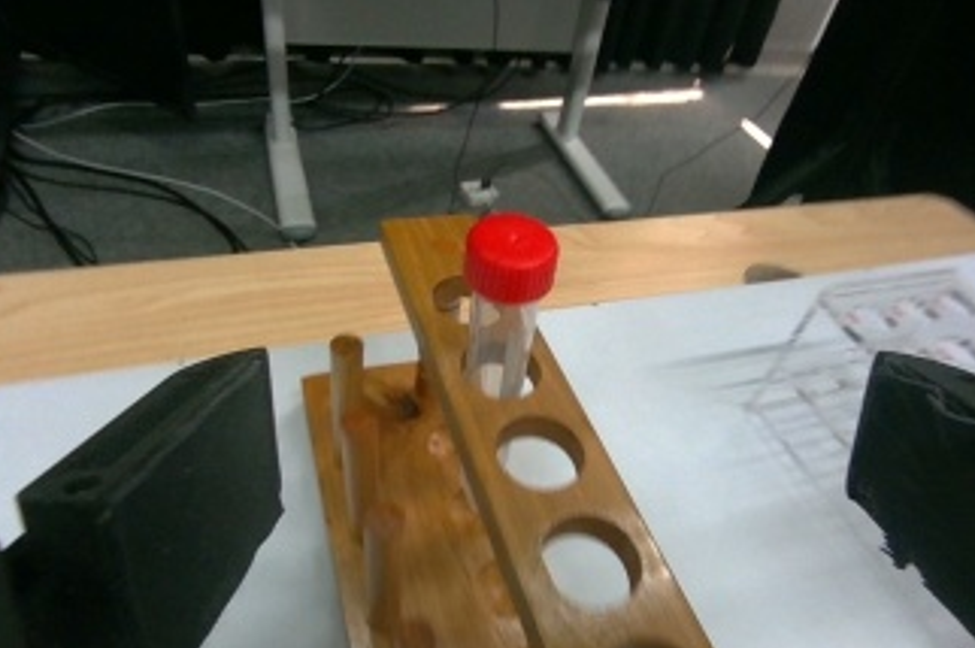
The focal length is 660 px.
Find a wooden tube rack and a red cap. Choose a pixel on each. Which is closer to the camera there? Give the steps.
Wooden tube rack: pixel (476, 646), depth ≈ 19.8 cm
Red cap: pixel (513, 249), depth ≈ 14.4 cm
Depths: 14.4 < 19.8
Closer: red cap
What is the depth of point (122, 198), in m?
1.368
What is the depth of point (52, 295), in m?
0.319
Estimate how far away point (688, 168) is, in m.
1.834
